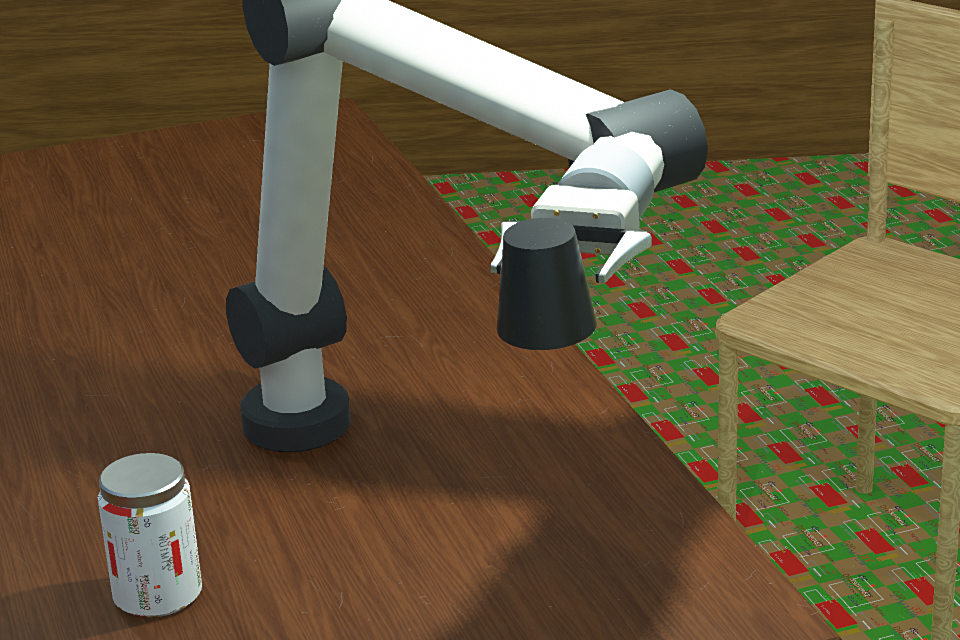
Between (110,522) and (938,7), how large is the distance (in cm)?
166.3

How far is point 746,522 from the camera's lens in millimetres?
3280

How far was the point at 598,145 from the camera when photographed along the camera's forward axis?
67.84 inches

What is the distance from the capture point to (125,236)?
8.466 feet

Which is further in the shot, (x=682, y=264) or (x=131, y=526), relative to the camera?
(x=682, y=264)

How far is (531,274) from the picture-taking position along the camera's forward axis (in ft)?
5.085

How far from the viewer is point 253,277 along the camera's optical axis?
2.451 m

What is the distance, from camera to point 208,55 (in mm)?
4540

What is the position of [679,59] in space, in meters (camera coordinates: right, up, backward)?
(0.456, 0.595, -4.572)

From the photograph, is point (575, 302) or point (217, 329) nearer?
point (575, 302)

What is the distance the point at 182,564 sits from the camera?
70.59 inches

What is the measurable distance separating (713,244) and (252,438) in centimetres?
232.9

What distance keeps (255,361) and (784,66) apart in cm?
278.7

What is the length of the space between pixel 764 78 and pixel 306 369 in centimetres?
274.9

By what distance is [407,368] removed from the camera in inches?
87.34

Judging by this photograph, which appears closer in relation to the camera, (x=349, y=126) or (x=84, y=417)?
(x=84, y=417)

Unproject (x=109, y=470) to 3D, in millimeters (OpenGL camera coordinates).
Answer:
(-331, -134, -1788)
